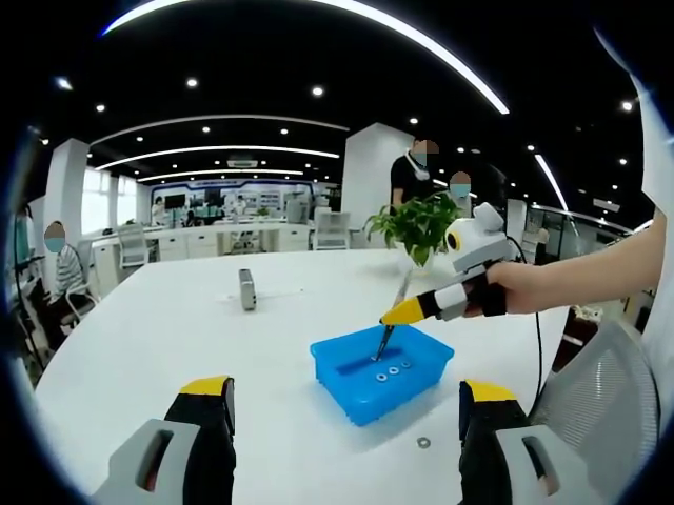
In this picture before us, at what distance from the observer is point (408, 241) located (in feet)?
2.473

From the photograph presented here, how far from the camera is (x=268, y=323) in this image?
0.419 m

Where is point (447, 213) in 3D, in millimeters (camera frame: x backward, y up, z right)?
(-710, 213, 342)

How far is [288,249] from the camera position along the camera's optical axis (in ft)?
8.902

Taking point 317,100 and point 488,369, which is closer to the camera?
point 488,369

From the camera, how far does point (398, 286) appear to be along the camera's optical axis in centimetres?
71.1

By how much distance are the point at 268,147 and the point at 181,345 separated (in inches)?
200.26

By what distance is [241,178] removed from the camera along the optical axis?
463.4 centimetres

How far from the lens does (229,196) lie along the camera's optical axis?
4.469 meters

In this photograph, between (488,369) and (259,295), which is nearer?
(488,369)

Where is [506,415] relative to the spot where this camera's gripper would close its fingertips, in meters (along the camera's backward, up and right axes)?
(0.059, 0.005, 0.056)

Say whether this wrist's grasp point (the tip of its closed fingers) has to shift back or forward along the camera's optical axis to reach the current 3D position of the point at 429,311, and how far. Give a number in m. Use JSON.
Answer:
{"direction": "forward", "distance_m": 0.111}

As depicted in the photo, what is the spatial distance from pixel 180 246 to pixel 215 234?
0.457 meters

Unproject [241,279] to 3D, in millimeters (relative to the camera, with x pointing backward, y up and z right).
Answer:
(-465, -13, -246)

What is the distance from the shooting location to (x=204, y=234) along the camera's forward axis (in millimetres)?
2102

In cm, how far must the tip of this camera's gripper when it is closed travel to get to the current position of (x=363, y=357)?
22.3

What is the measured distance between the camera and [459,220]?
0.249 metres

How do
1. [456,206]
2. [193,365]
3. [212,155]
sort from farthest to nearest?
[212,155]
[456,206]
[193,365]

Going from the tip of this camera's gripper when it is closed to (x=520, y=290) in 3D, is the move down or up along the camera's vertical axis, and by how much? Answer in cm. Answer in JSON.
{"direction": "up", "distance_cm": 3.9}

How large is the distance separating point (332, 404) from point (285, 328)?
0.669 ft

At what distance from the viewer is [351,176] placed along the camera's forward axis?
3436 millimetres

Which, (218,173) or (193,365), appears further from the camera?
(218,173)

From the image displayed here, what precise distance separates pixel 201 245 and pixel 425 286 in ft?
7.892

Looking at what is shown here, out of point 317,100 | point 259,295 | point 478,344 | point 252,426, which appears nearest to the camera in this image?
point 252,426

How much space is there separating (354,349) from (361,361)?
2.6cm

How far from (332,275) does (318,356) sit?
53.5 centimetres

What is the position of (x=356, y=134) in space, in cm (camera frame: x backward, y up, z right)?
(-319.3, 233.2, 11.2)
